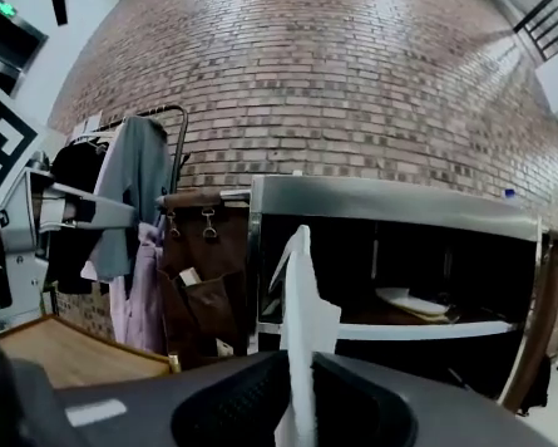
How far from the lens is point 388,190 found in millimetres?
316

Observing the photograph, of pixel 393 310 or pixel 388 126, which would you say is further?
pixel 388 126

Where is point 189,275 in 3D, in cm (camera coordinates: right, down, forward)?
(-18.2, 10.0, 35.8)

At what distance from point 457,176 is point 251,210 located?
105.7 cm

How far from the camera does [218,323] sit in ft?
1.191

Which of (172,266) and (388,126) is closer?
(172,266)

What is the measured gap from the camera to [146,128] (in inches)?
23.77

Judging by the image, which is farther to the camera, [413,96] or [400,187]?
[413,96]

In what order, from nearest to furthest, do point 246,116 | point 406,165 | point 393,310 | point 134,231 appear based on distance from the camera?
point 393,310, point 134,231, point 406,165, point 246,116

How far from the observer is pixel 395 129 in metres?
0.807

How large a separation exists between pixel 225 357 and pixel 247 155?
813 millimetres

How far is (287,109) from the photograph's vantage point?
0.886 meters

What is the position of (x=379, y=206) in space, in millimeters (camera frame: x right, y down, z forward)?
(180, -35, 316)

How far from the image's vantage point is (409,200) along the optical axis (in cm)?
30.5

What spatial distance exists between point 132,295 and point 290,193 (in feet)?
1.852

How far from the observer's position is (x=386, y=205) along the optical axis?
0.314 metres

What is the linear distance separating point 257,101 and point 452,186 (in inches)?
42.25

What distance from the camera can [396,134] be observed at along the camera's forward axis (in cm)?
80.3

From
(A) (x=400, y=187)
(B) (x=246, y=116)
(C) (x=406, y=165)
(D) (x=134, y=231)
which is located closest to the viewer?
(A) (x=400, y=187)

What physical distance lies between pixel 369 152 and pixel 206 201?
2.487ft

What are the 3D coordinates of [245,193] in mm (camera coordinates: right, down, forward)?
(-69, -61, 389)

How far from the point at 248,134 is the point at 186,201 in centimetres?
62.2

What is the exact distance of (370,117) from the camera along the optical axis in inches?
32.67
